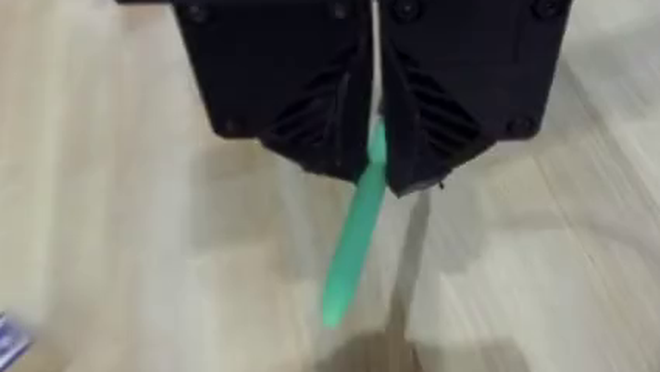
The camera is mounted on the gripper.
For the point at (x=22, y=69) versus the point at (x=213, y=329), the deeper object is the point at (x=22, y=69).
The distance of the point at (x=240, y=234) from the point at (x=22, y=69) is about 0.244 m.
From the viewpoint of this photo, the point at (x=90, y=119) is 0.396 m away.
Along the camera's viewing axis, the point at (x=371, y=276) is 0.284 m out.
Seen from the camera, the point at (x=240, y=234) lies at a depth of 0.317 m.
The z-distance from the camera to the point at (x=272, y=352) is 0.274 m.
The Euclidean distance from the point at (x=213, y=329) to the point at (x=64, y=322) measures 0.084 m.
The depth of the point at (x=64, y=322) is 0.309 m.
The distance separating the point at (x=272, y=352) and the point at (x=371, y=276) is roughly 0.061 m.
